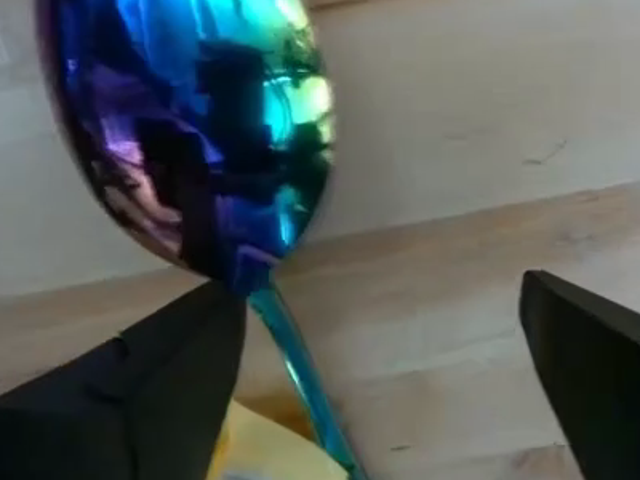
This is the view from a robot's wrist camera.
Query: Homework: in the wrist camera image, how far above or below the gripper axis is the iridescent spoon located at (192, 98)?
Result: Jog 4.4 cm up.
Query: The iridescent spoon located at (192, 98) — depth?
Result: Around 6.9 cm.
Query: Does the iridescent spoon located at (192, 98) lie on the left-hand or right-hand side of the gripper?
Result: From what I can see, left.
